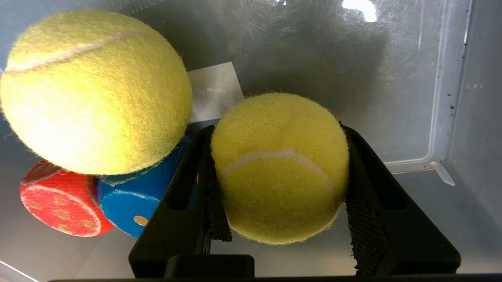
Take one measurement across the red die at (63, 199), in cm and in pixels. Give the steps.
True size ≈ 4.6 cm
Edge pixels: (20, 185), (101, 211)
Size in the image = √((101 - 20)² + (211 - 185)²) = 85 px
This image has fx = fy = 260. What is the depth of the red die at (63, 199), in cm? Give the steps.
Depth = focal length × true size / size in the image = 260 × 4.6 / 85 = 14.1 cm
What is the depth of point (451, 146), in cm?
14.8
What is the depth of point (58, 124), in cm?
8.9
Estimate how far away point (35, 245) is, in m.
0.167
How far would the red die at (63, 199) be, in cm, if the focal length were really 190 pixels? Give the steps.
Depth = focal length × true size / size in the image = 190 × 4.6 / 85 = 10.3 cm
